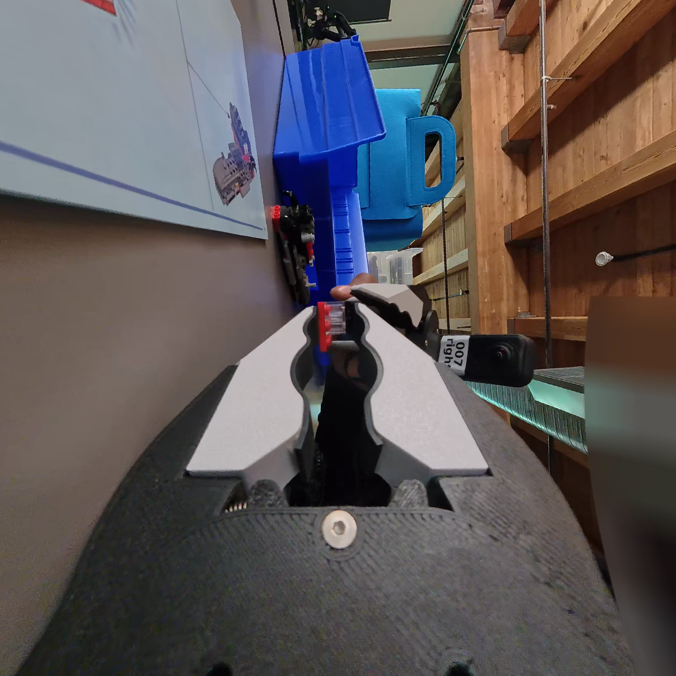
Guess how far pixel 664,13 is from the lens. Answer in m.
Answer:
Approximately 2.11 metres
Please tell me the depth of pixel 559,295 as seen from the camera. Answer in m.
Answer:
Approximately 3.27 metres
Say which is more distant from the camera: pixel 218,89 or pixel 521,195.
Answer:
Pixel 521,195
Which is the closer of the two, pixel 571,67 or pixel 86,198?
Answer:
Pixel 86,198
Any idea how far pixel 571,67 is from pixel 521,195, in m?
Answer:
Approximately 1.34 metres
